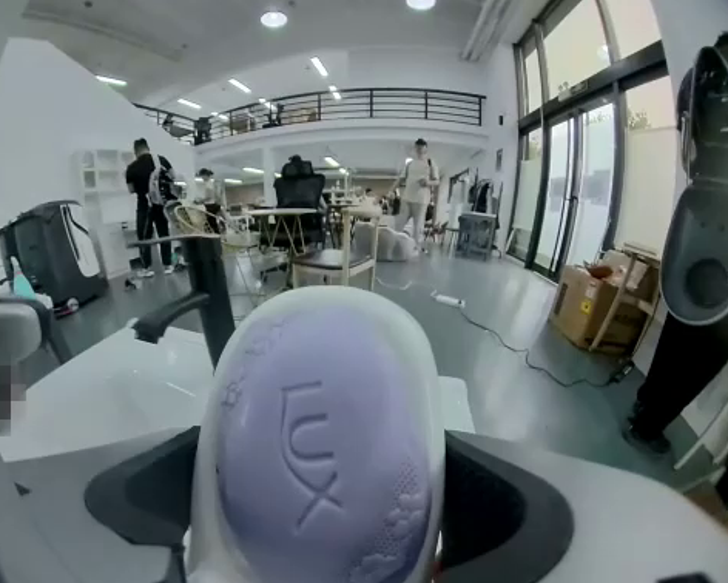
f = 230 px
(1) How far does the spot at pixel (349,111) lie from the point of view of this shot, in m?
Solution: 4.769
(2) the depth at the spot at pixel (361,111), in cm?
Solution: 479.0
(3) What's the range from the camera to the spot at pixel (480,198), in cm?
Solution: 441.1
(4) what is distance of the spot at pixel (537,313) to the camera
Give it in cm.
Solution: 184.0
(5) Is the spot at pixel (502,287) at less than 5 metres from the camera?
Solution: yes
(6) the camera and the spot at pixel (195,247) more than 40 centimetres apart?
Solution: no
